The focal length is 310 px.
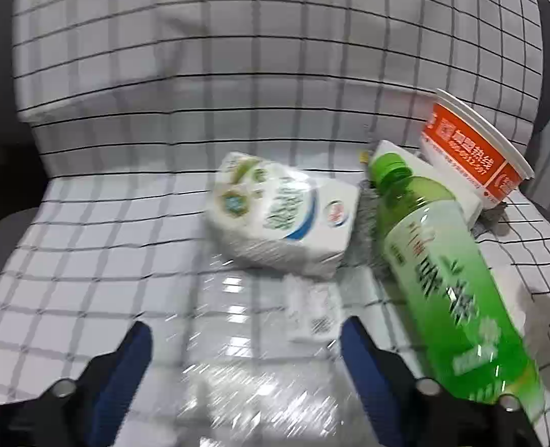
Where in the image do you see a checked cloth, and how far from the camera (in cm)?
[246,56], 27.7 cm

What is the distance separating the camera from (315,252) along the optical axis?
21.5 centimetres

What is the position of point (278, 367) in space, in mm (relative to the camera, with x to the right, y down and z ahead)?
(3, 91, 184)

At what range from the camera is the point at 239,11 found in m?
0.248

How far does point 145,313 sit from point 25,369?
11.5cm

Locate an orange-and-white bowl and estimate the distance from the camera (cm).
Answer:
(474, 154), 24.7 cm

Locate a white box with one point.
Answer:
[444, 179]

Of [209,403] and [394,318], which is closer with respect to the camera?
[209,403]

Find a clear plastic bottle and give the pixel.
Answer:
(261, 386)

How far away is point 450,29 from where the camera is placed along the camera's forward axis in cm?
28.0

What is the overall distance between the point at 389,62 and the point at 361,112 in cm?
7.0

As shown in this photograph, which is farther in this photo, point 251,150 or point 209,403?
point 251,150

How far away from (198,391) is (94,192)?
276mm

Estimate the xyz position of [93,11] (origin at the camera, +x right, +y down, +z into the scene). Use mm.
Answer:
(-172, -218, 220)

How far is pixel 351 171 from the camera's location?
372 millimetres

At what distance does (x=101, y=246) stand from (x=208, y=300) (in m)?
0.134

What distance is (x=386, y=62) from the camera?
30.1 cm

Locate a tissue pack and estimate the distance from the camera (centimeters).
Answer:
[282,214], 23.0 centimeters

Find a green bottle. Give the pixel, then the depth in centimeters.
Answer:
[449, 290], 15.5 centimeters

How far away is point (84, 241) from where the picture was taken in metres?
0.276

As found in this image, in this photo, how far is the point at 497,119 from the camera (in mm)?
340

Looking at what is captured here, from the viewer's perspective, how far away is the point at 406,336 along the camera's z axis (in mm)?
200
